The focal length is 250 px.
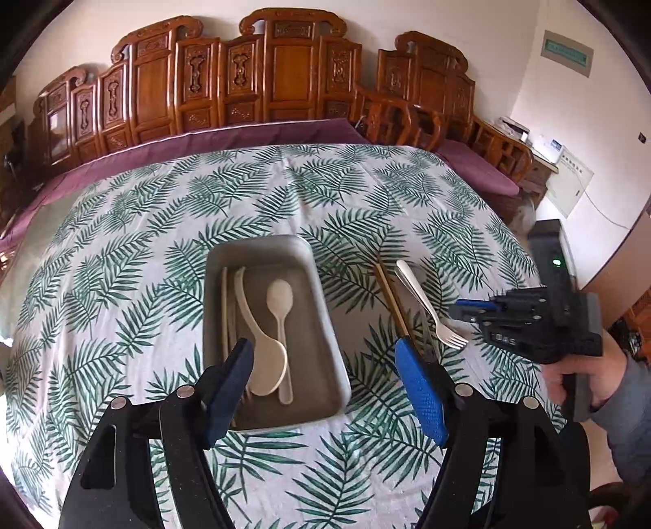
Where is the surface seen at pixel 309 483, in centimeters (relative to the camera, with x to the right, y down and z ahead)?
(-1.5, 19.4, 17.6)

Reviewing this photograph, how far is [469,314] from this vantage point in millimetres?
236

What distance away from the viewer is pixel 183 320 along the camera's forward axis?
265 millimetres

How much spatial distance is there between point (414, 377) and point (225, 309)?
239 mm

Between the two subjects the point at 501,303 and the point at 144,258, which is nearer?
the point at 501,303

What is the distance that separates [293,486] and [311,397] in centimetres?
9.7

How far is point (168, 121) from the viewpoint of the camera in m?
0.869

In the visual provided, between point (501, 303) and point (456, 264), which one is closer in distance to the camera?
point (501, 303)

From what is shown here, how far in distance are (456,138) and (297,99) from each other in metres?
1.014

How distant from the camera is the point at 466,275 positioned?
36.7cm

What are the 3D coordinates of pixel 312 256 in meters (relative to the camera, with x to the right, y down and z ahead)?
(-0.014, -0.023, 0.280)

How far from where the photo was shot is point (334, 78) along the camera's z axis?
37.66 inches

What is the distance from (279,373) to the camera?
8.66 inches

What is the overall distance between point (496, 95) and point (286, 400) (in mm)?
2103

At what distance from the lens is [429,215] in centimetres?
45.6

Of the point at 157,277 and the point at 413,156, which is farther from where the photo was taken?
the point at 413,156

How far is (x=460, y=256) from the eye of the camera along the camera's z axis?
394 millimetres

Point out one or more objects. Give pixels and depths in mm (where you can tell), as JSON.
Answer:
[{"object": "cream rice paddle", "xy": [261, 346], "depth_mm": 246}, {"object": "palm-leaf tablecloth", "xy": [134, 252], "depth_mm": 317}, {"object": "small cream spoon", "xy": [281, 309], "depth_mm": 278}, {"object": "grey tray", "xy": [322, 326]}]
